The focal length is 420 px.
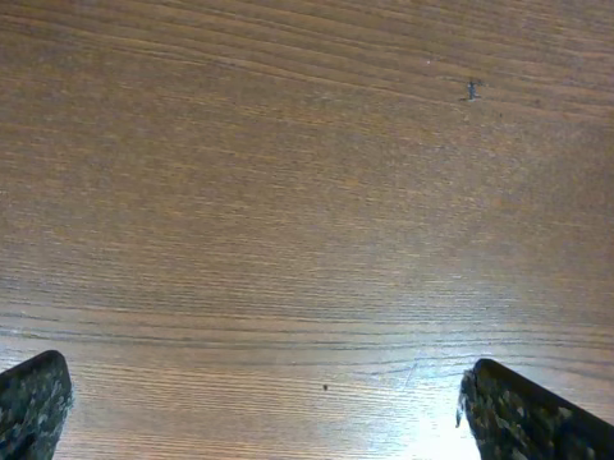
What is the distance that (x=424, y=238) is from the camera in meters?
0.26

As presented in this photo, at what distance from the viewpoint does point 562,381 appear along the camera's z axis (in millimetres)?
288

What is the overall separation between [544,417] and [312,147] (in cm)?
18.6

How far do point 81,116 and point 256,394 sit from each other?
0.19 m

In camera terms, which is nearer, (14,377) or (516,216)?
(14,377)

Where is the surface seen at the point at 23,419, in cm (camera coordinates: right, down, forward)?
(-5.3, 3.5, 7.3)

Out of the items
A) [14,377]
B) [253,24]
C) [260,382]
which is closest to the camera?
[14,377]

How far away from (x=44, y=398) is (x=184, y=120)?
17.3 centimetres

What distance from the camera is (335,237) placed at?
0.25 m

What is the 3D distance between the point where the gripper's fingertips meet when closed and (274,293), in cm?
15.2

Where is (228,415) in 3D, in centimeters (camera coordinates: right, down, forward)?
(-4.9, 11.4, 25.2)

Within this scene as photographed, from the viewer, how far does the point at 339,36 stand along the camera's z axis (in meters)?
0.23

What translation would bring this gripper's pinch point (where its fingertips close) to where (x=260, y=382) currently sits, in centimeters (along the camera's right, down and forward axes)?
(-2.1, 6.0, 15.7)

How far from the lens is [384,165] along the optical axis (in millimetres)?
247

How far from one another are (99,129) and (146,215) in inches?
2.07

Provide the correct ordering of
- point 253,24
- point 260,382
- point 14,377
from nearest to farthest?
point 14,377
point 253,24
point 260,382

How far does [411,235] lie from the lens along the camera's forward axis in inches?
10.06

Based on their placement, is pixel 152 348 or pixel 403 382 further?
pixel 403 382

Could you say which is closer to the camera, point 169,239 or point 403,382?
point 169,239

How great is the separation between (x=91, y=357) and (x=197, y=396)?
0.07m

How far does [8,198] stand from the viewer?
214 millimetres

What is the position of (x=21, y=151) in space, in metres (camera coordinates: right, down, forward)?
(-0.154, -0.042, 0.212)

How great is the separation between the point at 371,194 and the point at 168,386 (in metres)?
0.17

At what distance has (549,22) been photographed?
25.2 cm

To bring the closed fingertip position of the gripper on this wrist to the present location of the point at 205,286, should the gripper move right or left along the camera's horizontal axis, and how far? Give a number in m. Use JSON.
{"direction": "left", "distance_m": 0.051}

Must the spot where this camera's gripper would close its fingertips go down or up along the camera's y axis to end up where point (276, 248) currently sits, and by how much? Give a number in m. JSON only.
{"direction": "up", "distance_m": 0.023}

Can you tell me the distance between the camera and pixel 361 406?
0.872 feet
